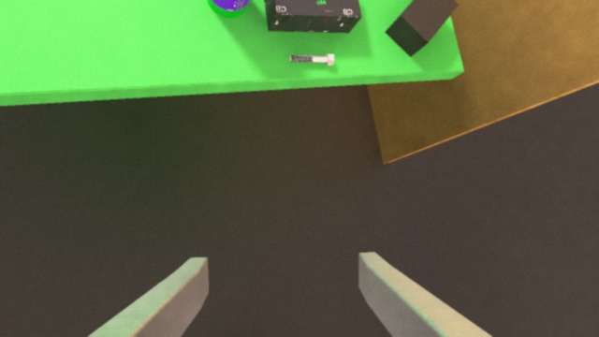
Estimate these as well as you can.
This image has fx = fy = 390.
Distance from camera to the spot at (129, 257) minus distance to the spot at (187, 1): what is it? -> Around 66.3 cm, I think.
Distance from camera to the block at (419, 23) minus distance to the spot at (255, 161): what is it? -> Around -78.2 cm, I think.
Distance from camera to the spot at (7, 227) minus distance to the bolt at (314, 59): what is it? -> Around 56.8 cm, I think.
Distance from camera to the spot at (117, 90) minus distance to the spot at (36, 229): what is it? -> Around -64.5 cm, I think.
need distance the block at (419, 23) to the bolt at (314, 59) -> 13.9 cm
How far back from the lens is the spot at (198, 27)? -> That's 42.7 cm.
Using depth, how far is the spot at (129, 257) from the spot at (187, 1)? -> approx 87.1 cm
